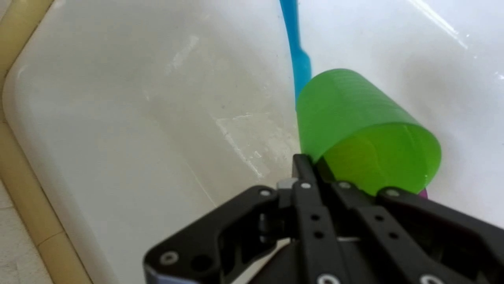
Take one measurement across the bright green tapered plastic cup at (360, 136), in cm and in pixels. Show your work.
Real size: about 9.8 cm
Edge pixels: (302, 90), (424, 187)
Size in pixels = sqrt((424 - 302)^2 + (187 - 90)^2) = 156 px
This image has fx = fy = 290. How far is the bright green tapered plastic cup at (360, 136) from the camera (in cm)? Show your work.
Distance = focal length * real size / size in pixels = 290 * 9.8 / 156 = 18.2 cm
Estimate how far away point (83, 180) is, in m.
0.339
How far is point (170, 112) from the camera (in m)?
0.437
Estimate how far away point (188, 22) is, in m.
0.411
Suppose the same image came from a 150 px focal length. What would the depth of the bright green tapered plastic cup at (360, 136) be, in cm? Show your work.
Distance = focal length * real size / size in pixels = 150 * 9.8 / 156 = 9.4 cm
